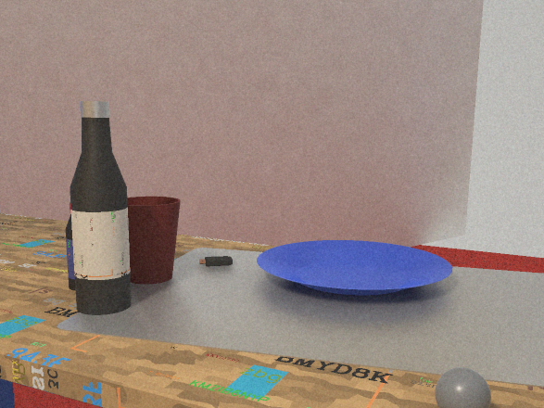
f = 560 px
distance camera to the spot at <457, 388>	15.5 inches
further back: the bottle seen at <99, 219> or the ball seen at <462, 395>	the bottle
the cup seen at <152, 237> distance from lens	28.5 inches
additional distance the spot at <179, 257> beyond the spot at <119, 238>	10.2 inches
